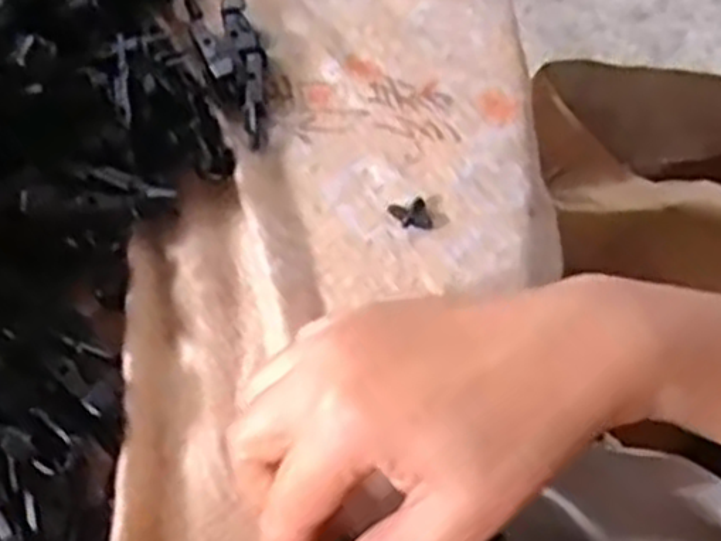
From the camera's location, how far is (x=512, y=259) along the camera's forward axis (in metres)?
0.364

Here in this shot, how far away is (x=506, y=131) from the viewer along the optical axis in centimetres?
39.2

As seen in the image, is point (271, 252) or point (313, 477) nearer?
point (313, 477)

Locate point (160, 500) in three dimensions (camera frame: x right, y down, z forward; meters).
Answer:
(-0.068, 0.078, 0.326)

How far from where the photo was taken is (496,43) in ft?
1.358

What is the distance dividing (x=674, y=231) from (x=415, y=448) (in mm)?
338

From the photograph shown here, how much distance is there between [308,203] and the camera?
38.4 centimetres

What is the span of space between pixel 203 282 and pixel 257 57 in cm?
10.3

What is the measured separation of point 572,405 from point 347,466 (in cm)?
6.5

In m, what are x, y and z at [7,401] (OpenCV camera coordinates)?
(-0.118, 0.044, 0.323)

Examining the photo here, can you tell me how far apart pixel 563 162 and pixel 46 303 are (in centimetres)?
33.2

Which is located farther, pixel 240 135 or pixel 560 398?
pixel 240 135

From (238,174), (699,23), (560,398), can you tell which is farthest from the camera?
(699,23)

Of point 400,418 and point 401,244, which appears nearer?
point 400,418

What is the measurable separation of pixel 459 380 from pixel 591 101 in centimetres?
36.0

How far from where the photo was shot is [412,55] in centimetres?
41.4

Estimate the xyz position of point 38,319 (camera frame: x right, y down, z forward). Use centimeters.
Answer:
(-11.6, 1.8, 34.8)

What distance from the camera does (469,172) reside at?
38.6 cm

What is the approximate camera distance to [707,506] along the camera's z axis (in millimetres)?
510

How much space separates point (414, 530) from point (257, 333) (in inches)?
4.47

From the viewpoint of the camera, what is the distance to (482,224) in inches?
14.68

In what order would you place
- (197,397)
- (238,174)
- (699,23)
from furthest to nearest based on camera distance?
(699,23) > (238,174) > (197,397)

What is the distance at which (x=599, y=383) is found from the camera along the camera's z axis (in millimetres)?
263
